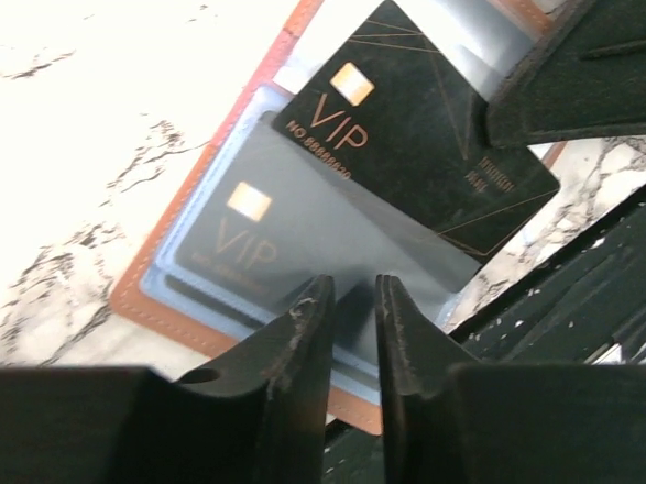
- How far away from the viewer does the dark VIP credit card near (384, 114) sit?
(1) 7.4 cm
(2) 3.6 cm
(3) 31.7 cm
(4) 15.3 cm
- 4
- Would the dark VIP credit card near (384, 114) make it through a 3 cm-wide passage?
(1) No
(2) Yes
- 1
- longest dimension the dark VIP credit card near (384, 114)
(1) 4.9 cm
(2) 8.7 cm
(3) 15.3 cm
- 2
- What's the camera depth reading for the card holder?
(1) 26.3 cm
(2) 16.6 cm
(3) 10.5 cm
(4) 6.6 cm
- 2
